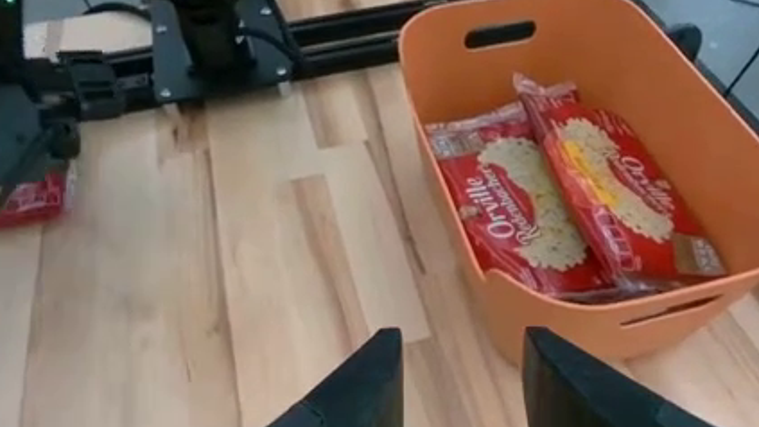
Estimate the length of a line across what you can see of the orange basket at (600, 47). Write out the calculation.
Actual span ≈ 19.5 cm
Opposite edges: (445, 220), (727, 105)
Span in the image = sqrt((727 - 445)^2 + (220 - 105)^2) = 305 px
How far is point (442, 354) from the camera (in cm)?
39.6
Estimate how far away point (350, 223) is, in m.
0.465
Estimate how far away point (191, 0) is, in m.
0.475
